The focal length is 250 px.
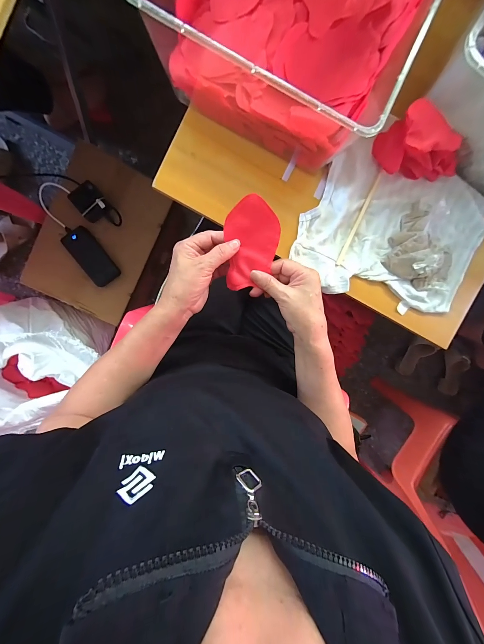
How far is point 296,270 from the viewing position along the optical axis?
327 millimetres

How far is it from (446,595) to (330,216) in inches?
17.41

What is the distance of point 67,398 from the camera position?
32.2cm

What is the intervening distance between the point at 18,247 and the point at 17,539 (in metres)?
0.980

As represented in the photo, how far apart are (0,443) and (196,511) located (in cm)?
19.7

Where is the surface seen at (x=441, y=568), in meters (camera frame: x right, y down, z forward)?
(0.154, 0.190, 0.192)

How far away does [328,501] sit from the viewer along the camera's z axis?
8.05 inches

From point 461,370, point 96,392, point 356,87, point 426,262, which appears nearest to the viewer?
point 96,392

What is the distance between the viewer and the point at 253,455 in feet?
0.716

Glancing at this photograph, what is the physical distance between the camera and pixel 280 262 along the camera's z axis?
1.100 feet

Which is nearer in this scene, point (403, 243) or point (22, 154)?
point (403, 243)

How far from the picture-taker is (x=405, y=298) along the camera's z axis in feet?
1.470

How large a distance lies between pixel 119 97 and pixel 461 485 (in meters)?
1.523

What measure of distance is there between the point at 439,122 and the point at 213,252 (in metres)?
0.374

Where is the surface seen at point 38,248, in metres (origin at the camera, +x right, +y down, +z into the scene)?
(-0.561, -0.204, 0.687)

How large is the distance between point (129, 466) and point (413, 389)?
1.234 metres

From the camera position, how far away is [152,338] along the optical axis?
0.321 meters

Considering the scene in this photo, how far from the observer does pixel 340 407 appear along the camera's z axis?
370 millimetres

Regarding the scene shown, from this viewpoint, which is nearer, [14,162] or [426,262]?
[426,262]

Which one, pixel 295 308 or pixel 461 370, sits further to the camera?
pixel 461 370

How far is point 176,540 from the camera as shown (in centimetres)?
14.4

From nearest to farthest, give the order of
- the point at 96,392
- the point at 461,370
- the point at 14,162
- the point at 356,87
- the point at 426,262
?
the point at 96,392, the point at 356,87, the point at 426,262, the point at 14,162, the point at 461,370

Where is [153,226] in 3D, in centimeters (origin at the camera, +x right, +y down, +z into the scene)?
(-25.4, -27.4, 71.7)
